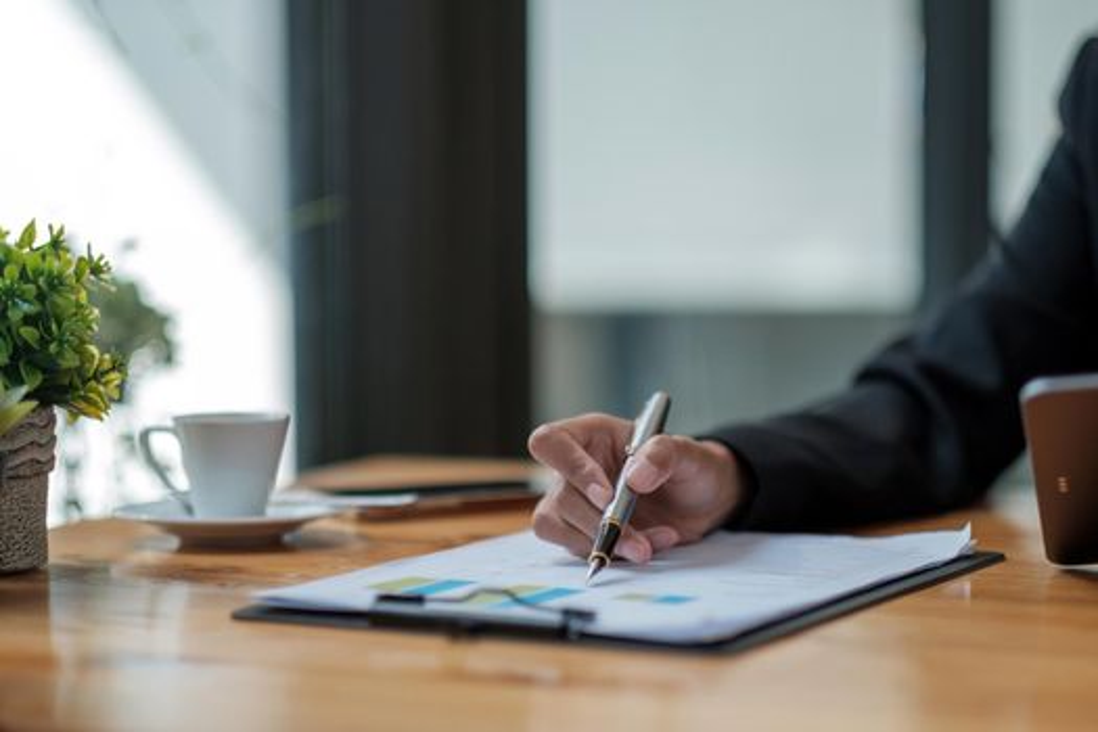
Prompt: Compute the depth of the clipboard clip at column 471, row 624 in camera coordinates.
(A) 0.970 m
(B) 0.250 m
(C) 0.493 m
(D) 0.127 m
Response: A

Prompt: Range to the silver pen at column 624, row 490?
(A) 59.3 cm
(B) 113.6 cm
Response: B

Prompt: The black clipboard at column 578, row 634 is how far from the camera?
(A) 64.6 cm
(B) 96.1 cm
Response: B

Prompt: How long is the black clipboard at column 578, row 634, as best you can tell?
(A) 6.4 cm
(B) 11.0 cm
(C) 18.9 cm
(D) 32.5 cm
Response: D

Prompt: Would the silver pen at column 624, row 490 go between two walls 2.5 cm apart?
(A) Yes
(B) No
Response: A

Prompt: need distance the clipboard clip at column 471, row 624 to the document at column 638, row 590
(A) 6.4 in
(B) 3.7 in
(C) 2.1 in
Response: B

